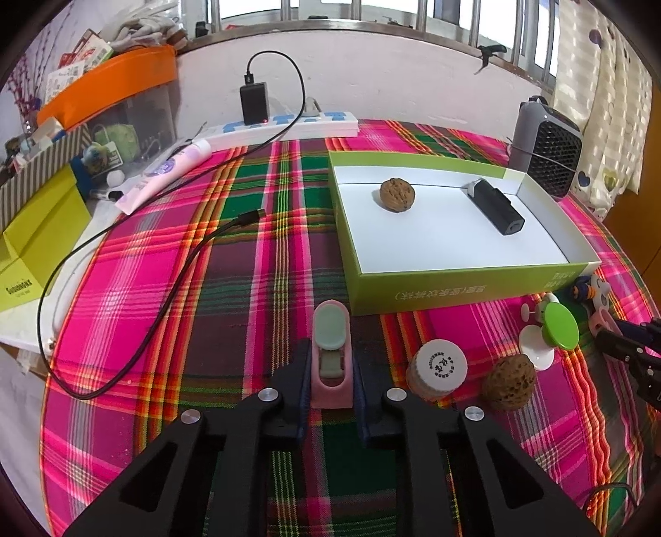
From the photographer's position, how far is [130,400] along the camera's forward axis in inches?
3.96

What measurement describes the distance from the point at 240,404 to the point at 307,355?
0.039 meters

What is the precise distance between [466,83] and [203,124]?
594mm

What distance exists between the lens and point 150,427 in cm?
9.3

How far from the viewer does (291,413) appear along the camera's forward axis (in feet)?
0.241

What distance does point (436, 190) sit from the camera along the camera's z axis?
0.749 feet

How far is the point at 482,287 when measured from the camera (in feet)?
0.429

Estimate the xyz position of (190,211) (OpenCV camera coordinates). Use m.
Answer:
(-0.134, -0.067, 0.211)

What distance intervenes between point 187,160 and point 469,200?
13.02 inches

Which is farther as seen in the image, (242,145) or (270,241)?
(242,145)

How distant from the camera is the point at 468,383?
0.371ft

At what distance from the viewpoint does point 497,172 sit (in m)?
0.218

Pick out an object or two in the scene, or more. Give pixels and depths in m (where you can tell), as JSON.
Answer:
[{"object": "white-capped jar", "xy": [437, 368], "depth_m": 0.102}, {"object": "black charger", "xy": [254, 103], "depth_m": 0.294}, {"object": "white power strip", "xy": [282, 121], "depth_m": 0.321}, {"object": "plaid tabletop", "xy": [231, 264], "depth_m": 0.167}, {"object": "walnut", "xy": [397, 194], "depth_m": 0.189}, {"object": "green-and-white knob-shaped toy", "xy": [548, 335]}]

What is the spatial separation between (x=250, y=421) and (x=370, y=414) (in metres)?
0.038

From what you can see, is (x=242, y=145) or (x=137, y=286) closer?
(x=137, y=286)

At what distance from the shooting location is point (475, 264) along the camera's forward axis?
167 mm

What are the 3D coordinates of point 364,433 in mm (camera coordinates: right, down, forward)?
(10, 47, 67)
